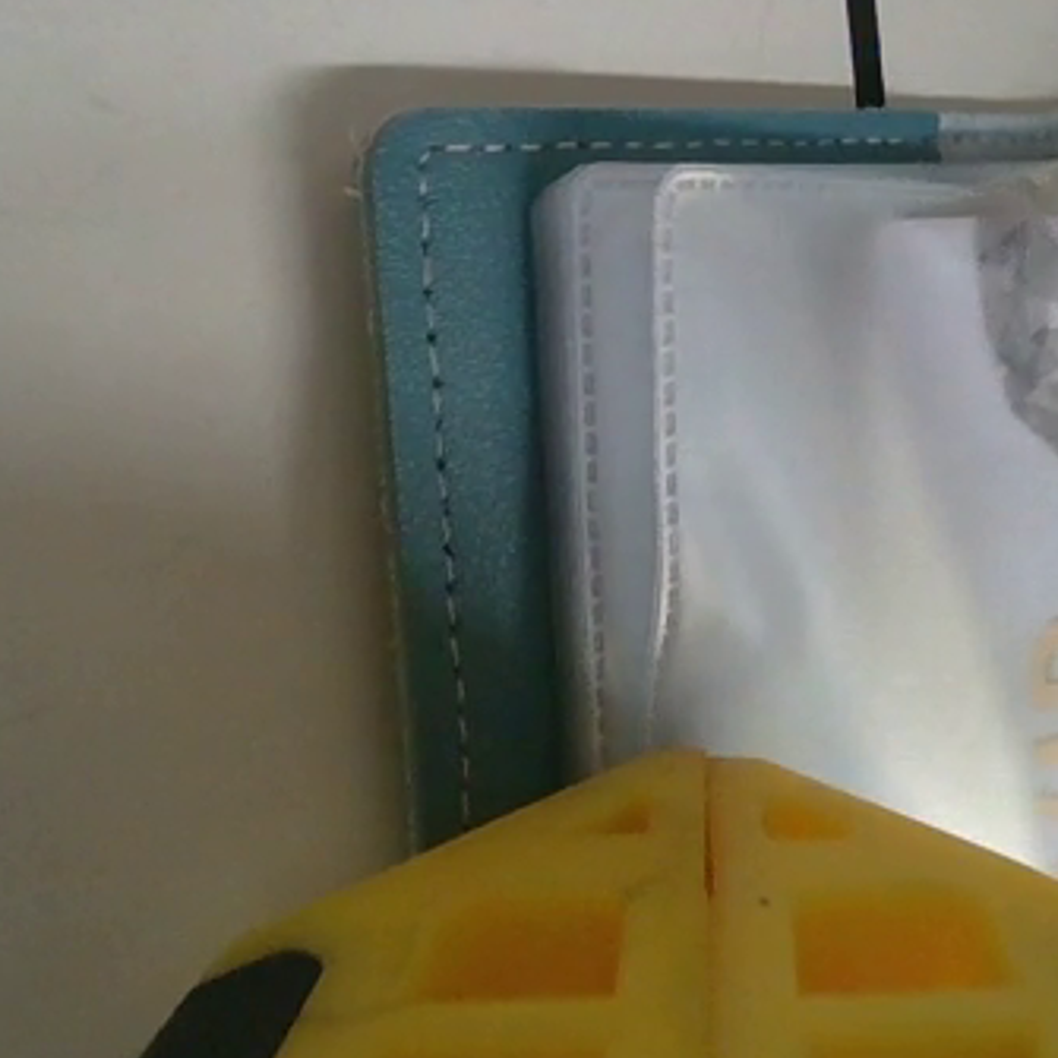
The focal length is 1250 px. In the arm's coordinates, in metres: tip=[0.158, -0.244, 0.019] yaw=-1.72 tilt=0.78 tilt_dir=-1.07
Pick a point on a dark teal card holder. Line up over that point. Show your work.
Dark teal card holder: at (450, 178)
Spot straight below the gripper: (600, 778)
Offset right in the image ≈ -0.015 m
Offset up in the image ≈ 0.048 m
Image right, in the arm's axes = (cos(yaw), sin(yaw)) = (cos(-1.72), sin(-1.72)) = (-0.149, -0.989)
Image up, in the arm's axes = (-sin(yaw), cos(yaw)) = (0.989, -0.149)
Move = offset right × image right + offset up × image up = -0.015 × (-0.149, -0.989) + 0.048 × (0.989, -0.149) = (0.050, 0.008) m
Target = tip + move = (0.158, -0.244) + (0.050, 0.008) = (0.208, -0.236) m
Length of the move = √(0.050² + 0.008²) = 0.051 m
Lined up before moving (within 0.02 m)? 0.051 ≥ 0.02, so no
